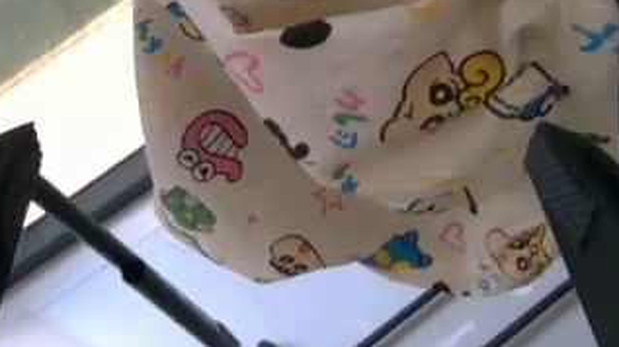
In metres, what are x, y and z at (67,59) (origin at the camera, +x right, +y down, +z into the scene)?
(-0.502, -0.237, 1.267)

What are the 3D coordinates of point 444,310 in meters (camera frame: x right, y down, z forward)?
(0.248, 0.259, 1.251)

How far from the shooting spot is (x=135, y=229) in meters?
1.47

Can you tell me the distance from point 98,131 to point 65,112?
4.18 inches

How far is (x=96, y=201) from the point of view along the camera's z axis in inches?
58.26

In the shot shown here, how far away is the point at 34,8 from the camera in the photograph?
1146 millimetres

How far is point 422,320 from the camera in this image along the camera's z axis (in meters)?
1.25

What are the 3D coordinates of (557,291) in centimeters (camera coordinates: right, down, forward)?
(44.0, 21.2, 121.8)

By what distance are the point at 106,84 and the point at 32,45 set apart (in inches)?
8.07

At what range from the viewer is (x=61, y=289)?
56.15 inches

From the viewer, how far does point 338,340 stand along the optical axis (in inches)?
49.61

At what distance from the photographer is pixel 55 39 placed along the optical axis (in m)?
1.22

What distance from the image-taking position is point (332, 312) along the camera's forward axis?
128.5 cm

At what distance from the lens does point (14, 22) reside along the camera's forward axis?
1138 millimetres
